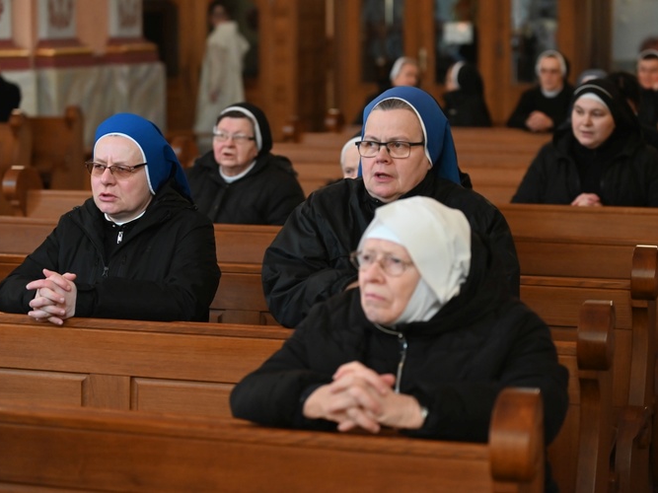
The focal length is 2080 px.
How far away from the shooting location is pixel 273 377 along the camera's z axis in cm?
439

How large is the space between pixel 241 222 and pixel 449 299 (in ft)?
17.8

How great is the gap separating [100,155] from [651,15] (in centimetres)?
1759

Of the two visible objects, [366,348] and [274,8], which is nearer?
[366,348]

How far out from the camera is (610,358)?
520cm

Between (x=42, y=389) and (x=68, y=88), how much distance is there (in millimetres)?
13655

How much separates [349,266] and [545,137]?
811 centimetres

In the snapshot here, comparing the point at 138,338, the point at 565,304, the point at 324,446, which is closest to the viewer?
the point at 324,446

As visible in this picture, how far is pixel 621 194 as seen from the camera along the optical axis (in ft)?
32.5

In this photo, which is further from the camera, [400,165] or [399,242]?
[400,165]

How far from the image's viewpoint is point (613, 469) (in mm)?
6769

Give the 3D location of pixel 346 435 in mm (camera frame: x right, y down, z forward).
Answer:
(33, 351, 3865)

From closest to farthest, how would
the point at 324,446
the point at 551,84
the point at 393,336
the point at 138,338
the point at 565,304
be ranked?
1. the point at 324,446
2. the point at 393,336
3. the point at 138,338
4. the point at 565,304
5. the point at 551,84

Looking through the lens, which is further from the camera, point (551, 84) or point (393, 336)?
point (551, 84)

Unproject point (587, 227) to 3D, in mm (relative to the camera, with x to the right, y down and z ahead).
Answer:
(1101, -82, 8864)

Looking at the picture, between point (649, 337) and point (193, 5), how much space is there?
18768 millimetres

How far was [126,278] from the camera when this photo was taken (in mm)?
6502

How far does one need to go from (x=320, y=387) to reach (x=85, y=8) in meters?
16.0

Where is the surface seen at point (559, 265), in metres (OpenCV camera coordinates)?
(0.88, 0.07, 7.93)

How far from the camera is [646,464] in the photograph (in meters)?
7.29

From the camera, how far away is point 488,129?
1564 centimetres

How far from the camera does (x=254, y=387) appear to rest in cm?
440

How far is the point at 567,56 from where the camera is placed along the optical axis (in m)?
23.5
